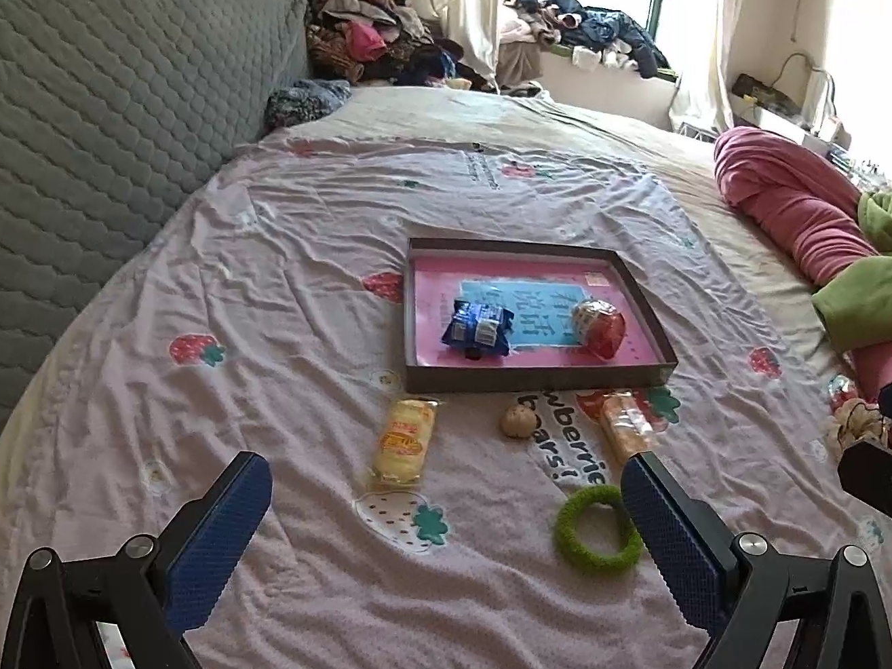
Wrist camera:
To centre the grey quilted headboard at <138, 106> by extending the frame, which side should I extend, right or left?
A: left
B: right
=> A
Taking image rows numbered from the top, is the row of the blue packet at <481, 330> minus the row of the yellow snack pack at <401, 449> positive or negative?
A: positive
B: negative
=> B
Would nudging the camera leftward bring the grey quilted headboard at <138, 106> closer to the middle of the view?
A: no
B: yes
=> B
